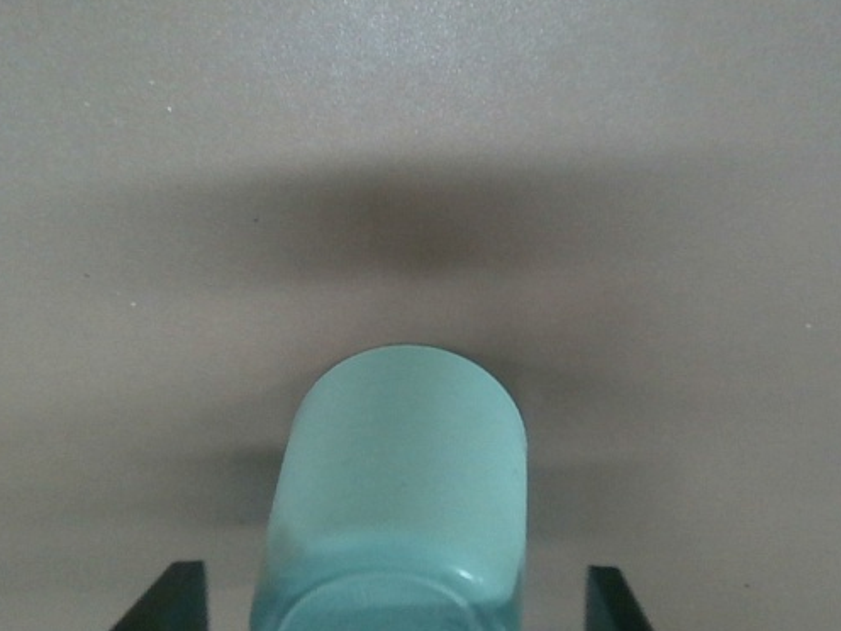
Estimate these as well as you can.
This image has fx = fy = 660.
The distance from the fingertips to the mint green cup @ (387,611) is 1.5 inches.
